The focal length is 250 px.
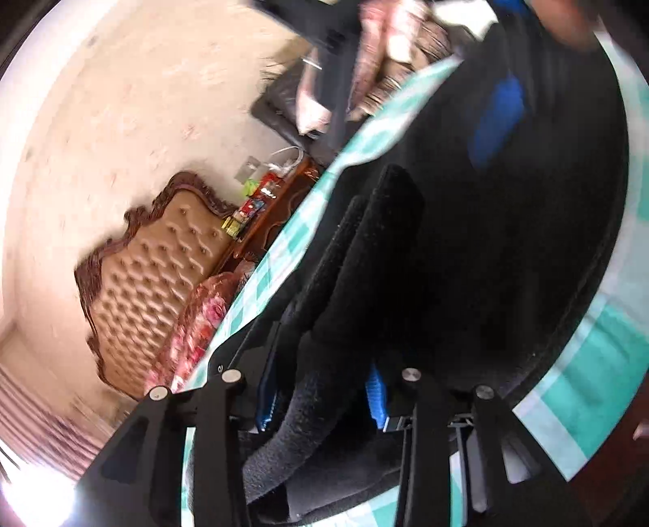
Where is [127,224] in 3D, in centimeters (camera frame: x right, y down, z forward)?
(-125.9, -26.8, 122.5)

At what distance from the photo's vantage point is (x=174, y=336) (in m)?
1.25

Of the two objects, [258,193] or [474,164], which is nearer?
[474,164]

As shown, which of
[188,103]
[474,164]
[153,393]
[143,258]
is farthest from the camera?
[143,258]

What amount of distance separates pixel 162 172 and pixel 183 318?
34.60 inches

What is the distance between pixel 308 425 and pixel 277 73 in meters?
1.48

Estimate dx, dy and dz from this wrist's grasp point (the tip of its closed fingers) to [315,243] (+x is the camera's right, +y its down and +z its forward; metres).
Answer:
(-0.008, -0.057, 0.106)

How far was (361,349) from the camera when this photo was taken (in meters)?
0.09

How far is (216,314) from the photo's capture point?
0.97 m

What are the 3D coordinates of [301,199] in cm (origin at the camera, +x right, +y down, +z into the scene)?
(-9.8, -29.8, 107.7)

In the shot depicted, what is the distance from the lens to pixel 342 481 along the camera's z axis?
0.309 feet

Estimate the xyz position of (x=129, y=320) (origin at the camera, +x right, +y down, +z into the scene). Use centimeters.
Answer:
(-141.9, 39.5, 138.1)

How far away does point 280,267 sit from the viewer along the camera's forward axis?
1.287 ft

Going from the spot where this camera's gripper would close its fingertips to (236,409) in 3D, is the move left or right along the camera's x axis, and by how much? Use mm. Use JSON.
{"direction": "left", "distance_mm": 27}

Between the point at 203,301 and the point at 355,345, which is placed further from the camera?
the point at 203,301

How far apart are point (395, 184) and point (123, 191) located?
173.3 centimetres

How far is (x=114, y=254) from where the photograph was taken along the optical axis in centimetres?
120.6

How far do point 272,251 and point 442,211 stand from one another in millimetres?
394

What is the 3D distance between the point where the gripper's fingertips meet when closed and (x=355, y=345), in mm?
44

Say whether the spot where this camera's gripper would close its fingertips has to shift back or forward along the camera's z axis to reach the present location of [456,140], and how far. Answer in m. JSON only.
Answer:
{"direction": "forward", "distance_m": 0.024}

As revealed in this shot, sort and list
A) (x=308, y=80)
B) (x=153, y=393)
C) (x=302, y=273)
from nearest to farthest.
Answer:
(x=153, y=393) < (x=302, y=273) < (x=308, y=80)

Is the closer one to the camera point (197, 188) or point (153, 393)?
point (153, 393)

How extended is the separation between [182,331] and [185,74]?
1.53m

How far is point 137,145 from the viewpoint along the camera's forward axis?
3.542 feet

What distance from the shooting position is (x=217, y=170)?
1.31m

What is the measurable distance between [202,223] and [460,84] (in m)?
1.42

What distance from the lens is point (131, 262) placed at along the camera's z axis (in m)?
1.27
